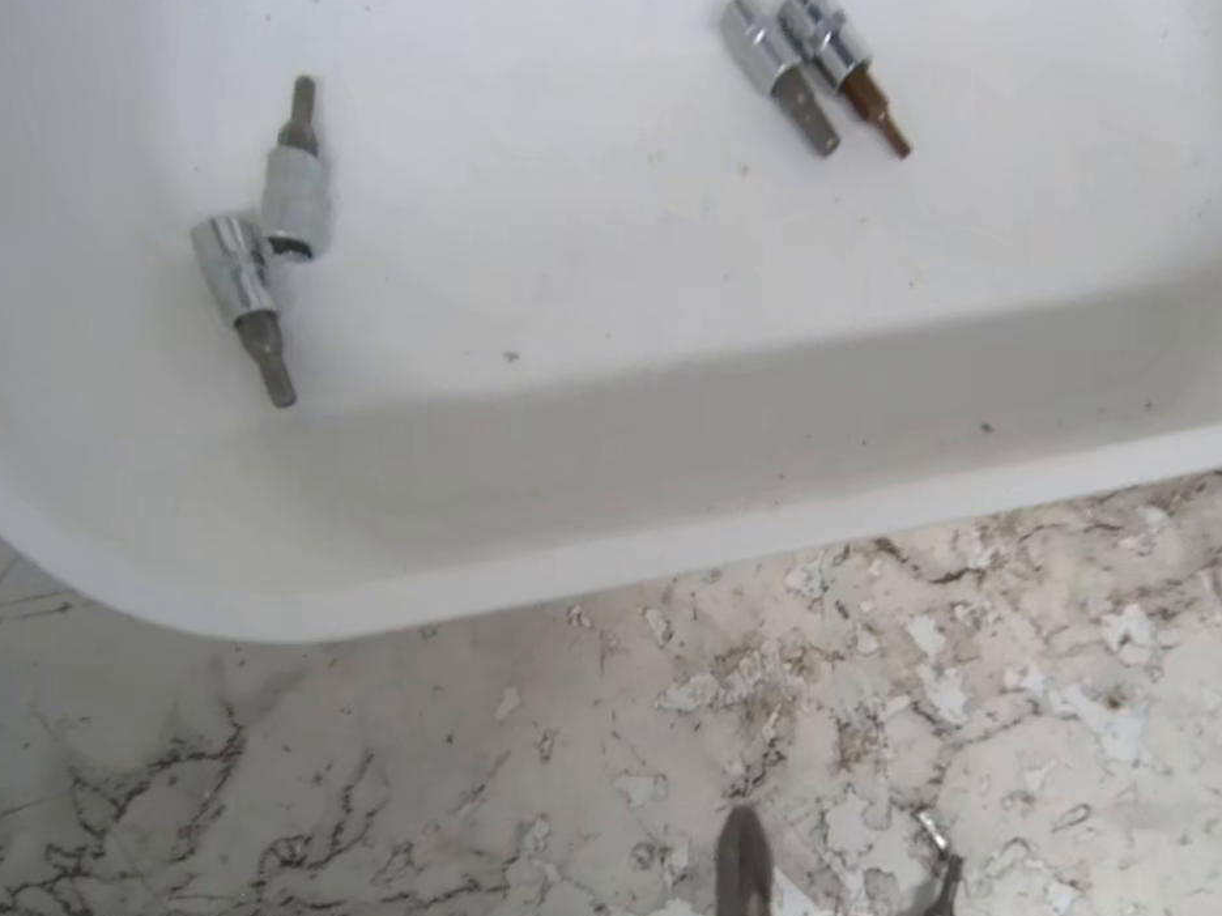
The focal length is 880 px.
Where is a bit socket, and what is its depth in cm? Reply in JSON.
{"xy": [750, 34], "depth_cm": 18.3}
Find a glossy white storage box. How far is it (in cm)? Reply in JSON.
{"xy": [655, 344], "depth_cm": 18.0}
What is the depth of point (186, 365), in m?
0.17
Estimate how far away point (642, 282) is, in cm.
18.1
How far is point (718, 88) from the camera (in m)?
0.19
